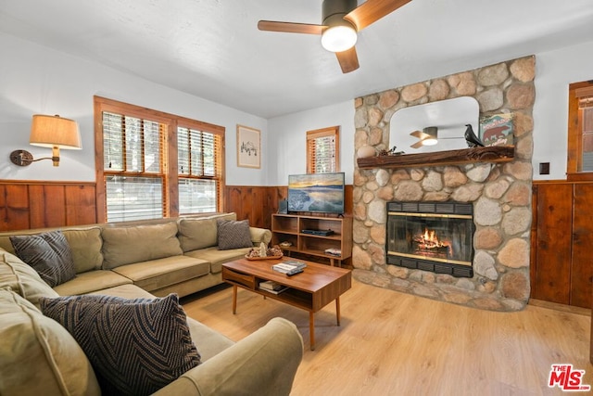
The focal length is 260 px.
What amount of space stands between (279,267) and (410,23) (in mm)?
2321

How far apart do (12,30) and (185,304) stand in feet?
9.52

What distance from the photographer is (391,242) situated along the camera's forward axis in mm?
3492

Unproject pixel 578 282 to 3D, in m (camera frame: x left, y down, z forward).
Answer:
(-2.74, 0.82, 2.48)

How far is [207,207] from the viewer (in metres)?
3.97

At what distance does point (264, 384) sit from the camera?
855 mm

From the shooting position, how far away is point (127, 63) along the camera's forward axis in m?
2.74

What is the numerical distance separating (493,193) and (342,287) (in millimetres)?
2052

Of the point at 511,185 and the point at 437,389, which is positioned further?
the point at 511,185

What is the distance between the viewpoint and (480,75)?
288 centimetres

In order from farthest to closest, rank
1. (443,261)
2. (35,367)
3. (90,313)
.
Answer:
(443,261), (90,313), (35,367)

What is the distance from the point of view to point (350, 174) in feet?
12.7

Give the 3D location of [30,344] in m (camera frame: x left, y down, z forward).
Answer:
(0.59, 0.32, 0.57)

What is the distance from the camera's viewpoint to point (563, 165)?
8.29 feet

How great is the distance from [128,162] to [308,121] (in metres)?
2.71

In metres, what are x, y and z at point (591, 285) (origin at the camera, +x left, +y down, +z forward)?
(-2.83, 0.84, 2.45)

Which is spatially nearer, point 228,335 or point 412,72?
point 228,335

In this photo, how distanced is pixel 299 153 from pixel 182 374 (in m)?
3.88

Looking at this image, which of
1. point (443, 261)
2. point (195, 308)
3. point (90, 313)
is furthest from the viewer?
point (443, 261)

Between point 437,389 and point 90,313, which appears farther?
point 437,389

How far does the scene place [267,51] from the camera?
250 cm

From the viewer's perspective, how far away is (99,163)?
111 inches

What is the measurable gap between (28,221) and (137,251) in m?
0.97
